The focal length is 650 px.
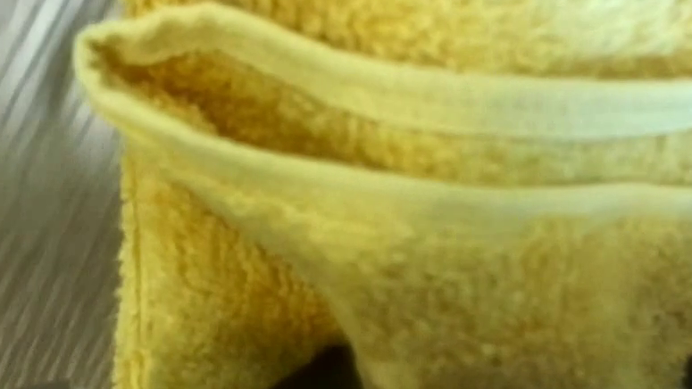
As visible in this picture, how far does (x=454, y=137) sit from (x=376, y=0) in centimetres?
2.8

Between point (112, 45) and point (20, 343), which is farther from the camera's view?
point (20, 343)

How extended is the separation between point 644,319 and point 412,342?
0.047 metres

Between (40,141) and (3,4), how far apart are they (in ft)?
0.081

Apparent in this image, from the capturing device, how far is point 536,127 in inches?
4.58

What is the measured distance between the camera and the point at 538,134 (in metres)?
0.117

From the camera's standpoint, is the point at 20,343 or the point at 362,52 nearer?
the point at 362,52

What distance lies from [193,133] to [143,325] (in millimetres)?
40

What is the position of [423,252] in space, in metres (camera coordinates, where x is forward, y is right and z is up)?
(0.122, 0.015, -0.011)

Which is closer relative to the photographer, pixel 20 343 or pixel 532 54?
pixel 532 54

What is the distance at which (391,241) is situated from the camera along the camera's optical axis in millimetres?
122

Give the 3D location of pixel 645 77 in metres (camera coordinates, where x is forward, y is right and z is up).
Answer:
(0.115, 0.053, 0.021)

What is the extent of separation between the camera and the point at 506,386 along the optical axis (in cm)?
12.9

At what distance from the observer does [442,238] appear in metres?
0.121

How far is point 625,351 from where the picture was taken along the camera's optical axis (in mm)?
127

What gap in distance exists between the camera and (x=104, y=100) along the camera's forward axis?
0.117 m

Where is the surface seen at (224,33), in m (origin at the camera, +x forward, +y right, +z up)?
(0.116, -0.021, 0.027)

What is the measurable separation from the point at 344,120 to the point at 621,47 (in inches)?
2.00

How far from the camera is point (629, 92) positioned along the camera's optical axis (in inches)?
4.50

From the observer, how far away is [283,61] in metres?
0.118

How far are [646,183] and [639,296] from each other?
2.3 cm
